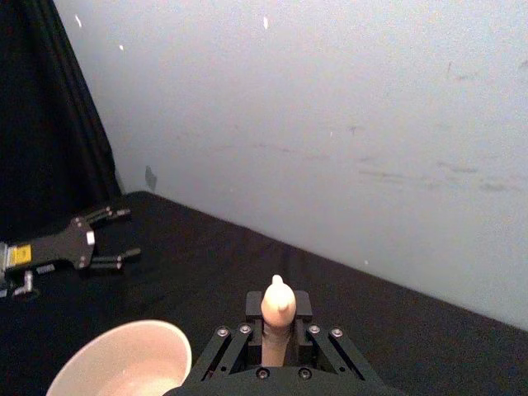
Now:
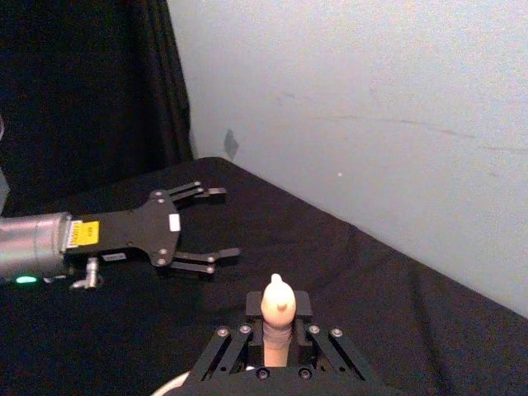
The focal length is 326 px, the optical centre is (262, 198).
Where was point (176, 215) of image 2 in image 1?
[92, 232]
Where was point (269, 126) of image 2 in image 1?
[176, 159]
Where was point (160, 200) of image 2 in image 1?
[79, 224]
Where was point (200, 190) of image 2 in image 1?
[110, 213]
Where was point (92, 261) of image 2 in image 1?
[28, 274]
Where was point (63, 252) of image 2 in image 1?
[3, 270]
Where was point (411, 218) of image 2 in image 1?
[279, 214]
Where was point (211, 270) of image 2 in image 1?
[120, 265]
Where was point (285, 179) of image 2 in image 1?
[196, 200]
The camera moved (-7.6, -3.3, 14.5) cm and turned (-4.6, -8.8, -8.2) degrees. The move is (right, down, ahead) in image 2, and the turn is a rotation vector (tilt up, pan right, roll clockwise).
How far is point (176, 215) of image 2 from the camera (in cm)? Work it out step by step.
In image 1: (92, 232)
Lens distortion: small
With the camera's turn undone = (92, 232) rotated by (4.6, 8.8, 8.2) degrees = (151, 185)
Shift in y = 185 - 215 = -30 px
Pixels from centre = 185 - 198 = -13 px
Depth = (focal length × move down - pixels from centre × move ahead) / shift = (326 × (-3.3) - (-13) × 14.5) / (-30) = (-1075.8 - (-188.5)) / (-30) = -887.3 / (-30) = 29.6 cm
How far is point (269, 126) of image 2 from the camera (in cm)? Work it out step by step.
In image 1: (176, 159)
Lens distortion: small
With the camera's turn undone = (176, 159) rotated by (4.6, 8.8, 8.2) degrees = (235, 125)
Shift in x = 235 - 269 = -34 px
Pixels from centre = 235 - 262 = -27 px
Depth = (focal length × move right - pixels from centre × move ahead) / shift = (326 × (-7.6) - (-27) × 14.5) / (-34) = (-2477.6 - (-391.5)) / (-34) = -2086.1 / (-34) = 61.4 cm
